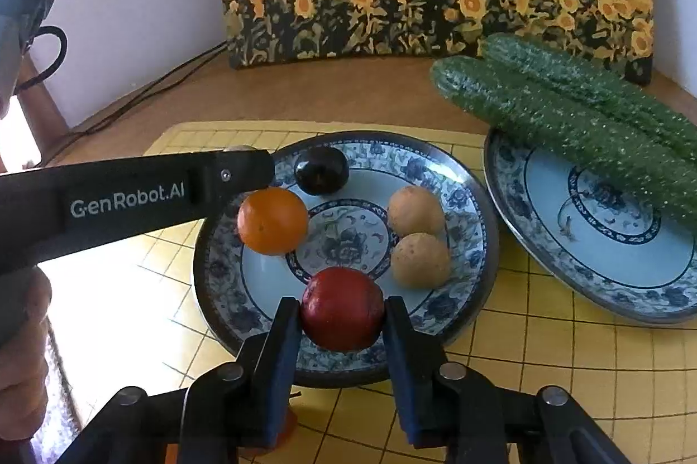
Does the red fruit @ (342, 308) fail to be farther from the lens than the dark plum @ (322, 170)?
yes
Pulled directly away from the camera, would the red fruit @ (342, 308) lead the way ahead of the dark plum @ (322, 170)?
no
